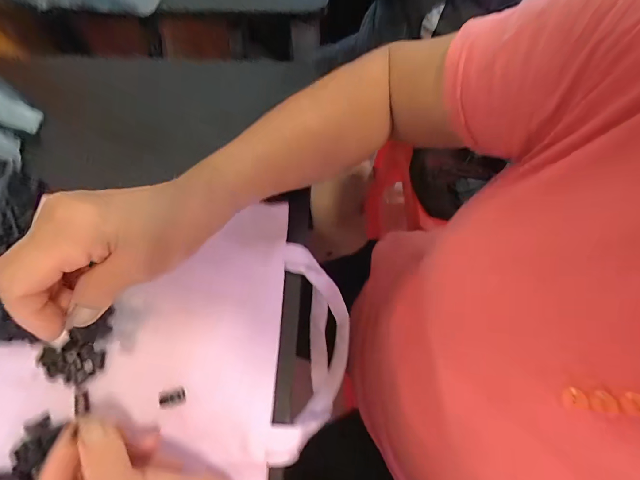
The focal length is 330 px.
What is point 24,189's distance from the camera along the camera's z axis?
1.117 ft

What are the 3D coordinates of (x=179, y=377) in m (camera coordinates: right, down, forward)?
(-0.115, 0.112, 0.270)

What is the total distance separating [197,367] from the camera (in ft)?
0.892

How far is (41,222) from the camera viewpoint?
0.172m

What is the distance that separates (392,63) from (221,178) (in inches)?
7.58

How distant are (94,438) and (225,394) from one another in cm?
8.6

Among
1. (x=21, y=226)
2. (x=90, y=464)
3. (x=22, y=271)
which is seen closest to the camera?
(x=22, y=271)

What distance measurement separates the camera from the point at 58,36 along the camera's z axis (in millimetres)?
462

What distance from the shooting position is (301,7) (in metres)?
0.619

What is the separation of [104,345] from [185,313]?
7.4 centimetres

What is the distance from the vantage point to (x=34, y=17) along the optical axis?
45.3 cm

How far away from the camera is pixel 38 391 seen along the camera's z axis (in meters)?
0.273

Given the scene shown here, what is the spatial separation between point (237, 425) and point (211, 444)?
2.3 centimetres

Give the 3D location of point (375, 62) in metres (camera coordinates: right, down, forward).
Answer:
(0.051, -0.164, 0.306)

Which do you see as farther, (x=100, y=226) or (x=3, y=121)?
(x=3, y=121)

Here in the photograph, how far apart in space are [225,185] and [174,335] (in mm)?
143

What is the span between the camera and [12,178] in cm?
34.2

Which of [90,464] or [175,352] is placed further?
[175,352]

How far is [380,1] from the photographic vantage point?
2.532 feet

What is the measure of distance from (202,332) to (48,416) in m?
0.135

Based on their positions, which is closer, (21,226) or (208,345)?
(208,345)

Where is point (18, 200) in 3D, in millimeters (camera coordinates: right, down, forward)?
(-307, -40, 337)

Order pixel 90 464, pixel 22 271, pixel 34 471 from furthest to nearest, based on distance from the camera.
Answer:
pixel 34 471 → pixel 90 464 → pixel 22 271
